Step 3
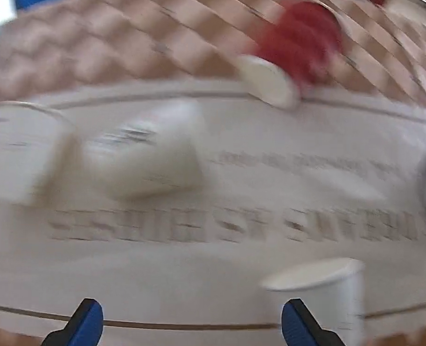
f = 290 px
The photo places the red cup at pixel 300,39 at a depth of 25.7 cm.
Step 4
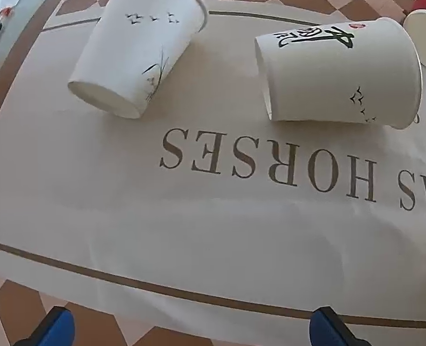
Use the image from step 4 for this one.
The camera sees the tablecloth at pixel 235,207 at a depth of 16.9 cm.
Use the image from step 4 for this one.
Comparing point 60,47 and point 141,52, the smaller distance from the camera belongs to point 141,52.
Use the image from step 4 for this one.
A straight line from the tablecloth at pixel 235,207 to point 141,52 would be 10.9 cm long.
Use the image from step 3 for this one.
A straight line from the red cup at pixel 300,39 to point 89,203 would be 26.3 cm long.
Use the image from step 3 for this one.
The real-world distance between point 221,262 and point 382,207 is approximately 17.9 cm.
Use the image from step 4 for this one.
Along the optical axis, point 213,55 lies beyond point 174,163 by 3.0 cm.
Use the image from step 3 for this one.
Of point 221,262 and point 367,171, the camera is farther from point 367,171.
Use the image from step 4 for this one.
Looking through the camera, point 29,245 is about 17.0 cm away.
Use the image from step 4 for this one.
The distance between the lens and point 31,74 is 22.9 cm.
